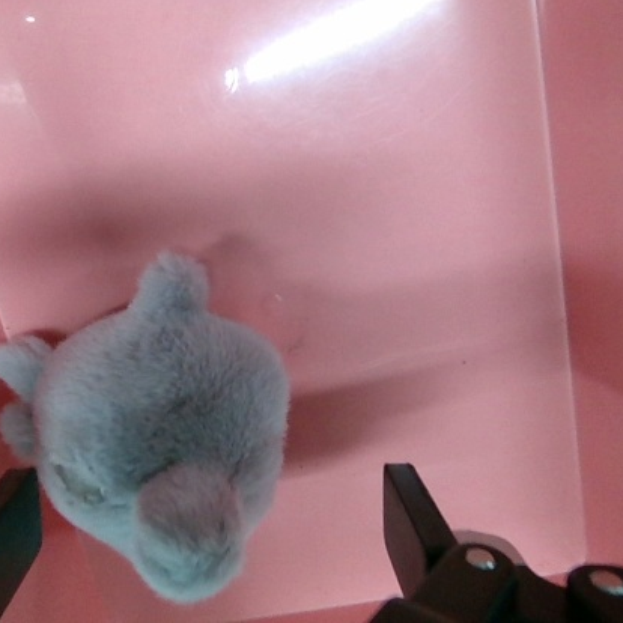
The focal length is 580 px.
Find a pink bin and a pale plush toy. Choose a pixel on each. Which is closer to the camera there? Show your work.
Pink bin: pixel (429, 125), depth ≈ 20.5 cm
Pale plush toy: pixel (148, 420), depth ≈ 17.3 cm
Depths: 17.3 < 20.5
Answer: pale plush toy
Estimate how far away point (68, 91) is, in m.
0.21
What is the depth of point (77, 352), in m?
0.19
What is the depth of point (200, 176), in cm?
21.4
